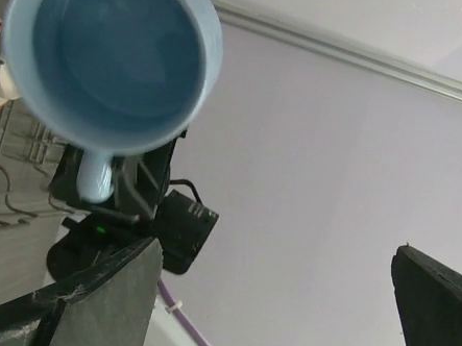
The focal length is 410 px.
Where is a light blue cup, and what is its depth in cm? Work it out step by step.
Position in the image: (111, 35)
Edge pixels: (29, 107), (209, 1)
Span in the image = sqrt((209 - 29)**2 + (107 - 1)**2) = 209 px
Real span ~ 9.9 cm
Depth = focal length * real span / span in the image = 410 * 9.9 / 209 = 19.4 cm
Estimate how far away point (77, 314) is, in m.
0.088
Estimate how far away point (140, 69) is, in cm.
21.7
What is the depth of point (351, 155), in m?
0.839
